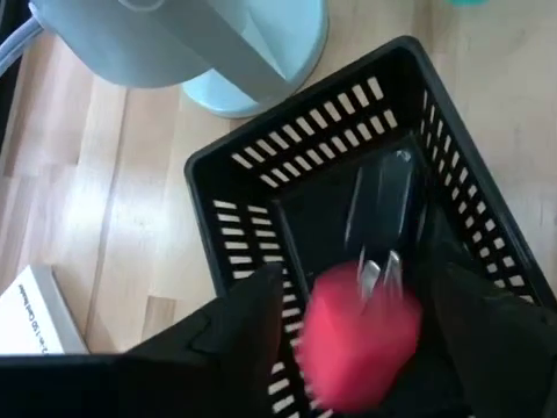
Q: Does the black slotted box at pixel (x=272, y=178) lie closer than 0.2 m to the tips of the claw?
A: yep
